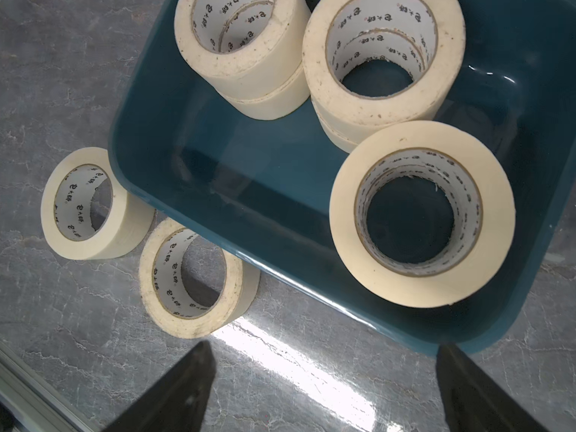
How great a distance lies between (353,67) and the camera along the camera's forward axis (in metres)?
0.25

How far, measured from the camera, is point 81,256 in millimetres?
310

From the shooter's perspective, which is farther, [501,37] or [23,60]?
[23,60]

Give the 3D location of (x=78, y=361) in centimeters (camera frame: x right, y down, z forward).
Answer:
(-24.6, 16.2, 34.4)

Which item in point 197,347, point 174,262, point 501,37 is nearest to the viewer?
point 197,347

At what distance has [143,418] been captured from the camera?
0.07 metres

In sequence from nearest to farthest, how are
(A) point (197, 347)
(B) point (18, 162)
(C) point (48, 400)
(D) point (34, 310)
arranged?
(A) point (197, 347)
(C) point (48, 400)
(D) point (34, 310)
(B) point (18, 162)

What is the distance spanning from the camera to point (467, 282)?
146 mm

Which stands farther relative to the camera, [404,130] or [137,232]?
[137,232]

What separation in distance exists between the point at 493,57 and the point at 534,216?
5.67 inches

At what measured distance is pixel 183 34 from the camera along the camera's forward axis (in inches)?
9.50

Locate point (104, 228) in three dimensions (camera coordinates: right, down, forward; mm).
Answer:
(-194, 12, 303)

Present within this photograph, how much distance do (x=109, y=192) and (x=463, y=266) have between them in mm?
398

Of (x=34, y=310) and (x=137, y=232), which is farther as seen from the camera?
(x=34, y=310)

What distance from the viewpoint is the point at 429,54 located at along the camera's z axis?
0.18 m

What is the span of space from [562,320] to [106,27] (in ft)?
2.03

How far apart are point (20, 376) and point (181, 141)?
0.34 metres

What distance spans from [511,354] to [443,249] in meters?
0.10

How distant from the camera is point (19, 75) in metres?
0.44

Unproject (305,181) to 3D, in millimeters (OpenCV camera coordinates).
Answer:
(20, -34, 267)

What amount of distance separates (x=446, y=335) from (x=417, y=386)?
8.8 cm

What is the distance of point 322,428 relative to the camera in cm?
24.2

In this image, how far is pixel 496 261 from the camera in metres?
0.14
